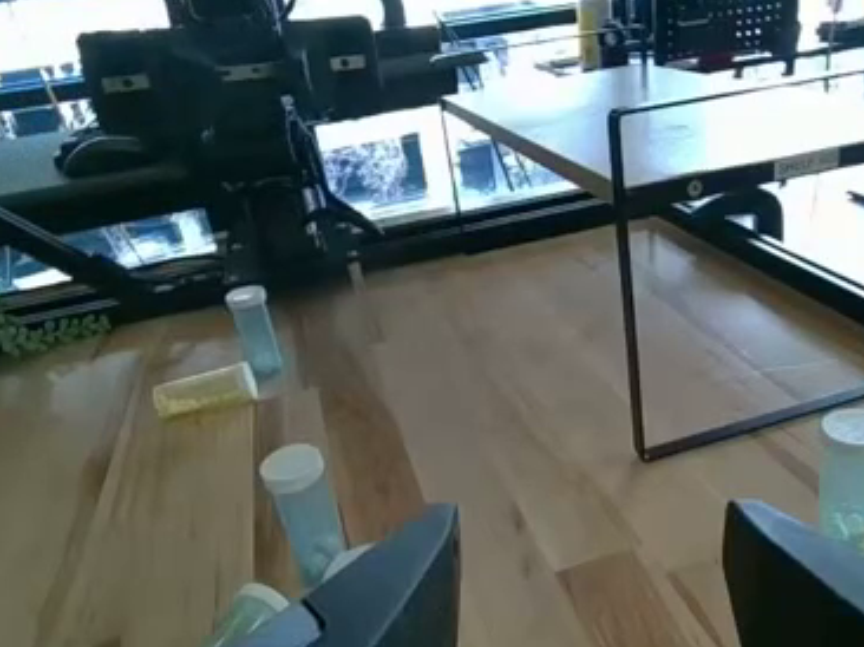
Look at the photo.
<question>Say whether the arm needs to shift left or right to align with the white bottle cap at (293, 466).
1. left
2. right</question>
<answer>1. left</answer>
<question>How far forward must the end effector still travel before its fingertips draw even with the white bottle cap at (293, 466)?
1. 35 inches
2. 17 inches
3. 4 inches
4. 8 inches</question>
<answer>4. 8 inches</answer>
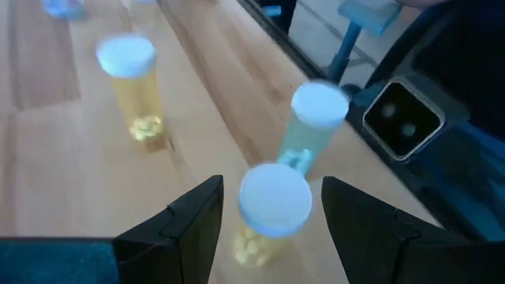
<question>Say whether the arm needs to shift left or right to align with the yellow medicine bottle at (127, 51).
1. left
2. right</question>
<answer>1. left</answer>
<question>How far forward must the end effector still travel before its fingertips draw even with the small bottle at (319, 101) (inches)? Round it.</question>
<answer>1 inch</answer>
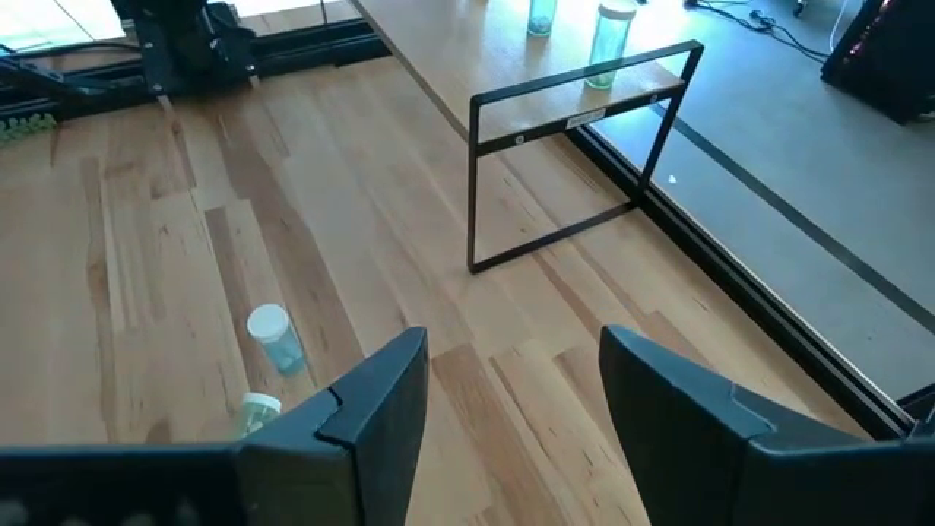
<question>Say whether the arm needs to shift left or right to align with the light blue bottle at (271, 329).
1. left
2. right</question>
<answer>1. left</answer>
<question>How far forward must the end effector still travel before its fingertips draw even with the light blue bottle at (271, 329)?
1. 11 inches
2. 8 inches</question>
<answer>2. 8 inches</answer>
